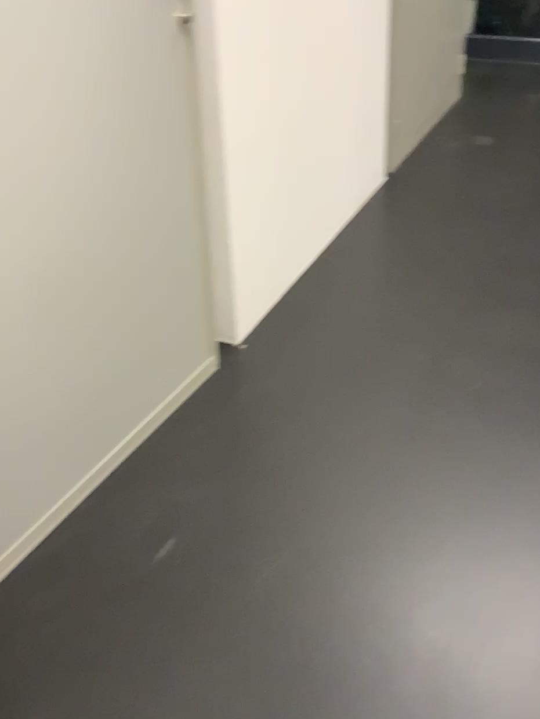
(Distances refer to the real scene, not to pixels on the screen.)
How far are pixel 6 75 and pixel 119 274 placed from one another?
589 mm

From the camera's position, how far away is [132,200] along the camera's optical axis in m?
2.03

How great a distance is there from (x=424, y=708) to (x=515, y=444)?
78cm

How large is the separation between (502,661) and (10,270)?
1157 mm

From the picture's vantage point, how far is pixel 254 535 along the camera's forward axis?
6.56 feet

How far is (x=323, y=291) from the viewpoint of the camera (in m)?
2.87

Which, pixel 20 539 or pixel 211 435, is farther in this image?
pixel 211 435

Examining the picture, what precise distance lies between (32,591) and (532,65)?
395cm

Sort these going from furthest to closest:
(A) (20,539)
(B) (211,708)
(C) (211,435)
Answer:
(C) (211,435), (A) (20,539), (B) (211,708)

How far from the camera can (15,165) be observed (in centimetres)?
165

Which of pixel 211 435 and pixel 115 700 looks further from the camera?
pixel 211 435

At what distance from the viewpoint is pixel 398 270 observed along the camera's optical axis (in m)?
2.97

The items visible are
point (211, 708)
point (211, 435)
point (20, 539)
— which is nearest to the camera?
point (211, 708)

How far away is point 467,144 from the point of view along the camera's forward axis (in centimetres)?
389

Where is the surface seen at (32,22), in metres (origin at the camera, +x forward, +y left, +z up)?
(1.60, 0.42, 0.60)

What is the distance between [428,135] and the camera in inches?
158

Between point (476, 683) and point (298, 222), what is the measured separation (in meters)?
1.71

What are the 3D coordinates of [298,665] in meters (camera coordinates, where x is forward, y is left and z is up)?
(1.72, -0.05, -0.56)

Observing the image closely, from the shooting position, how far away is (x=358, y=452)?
7.28 feet

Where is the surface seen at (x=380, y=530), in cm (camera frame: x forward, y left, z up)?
(200, -24, -37)

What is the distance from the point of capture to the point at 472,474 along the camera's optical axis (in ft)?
7.03

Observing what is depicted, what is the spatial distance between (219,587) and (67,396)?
1.72ft
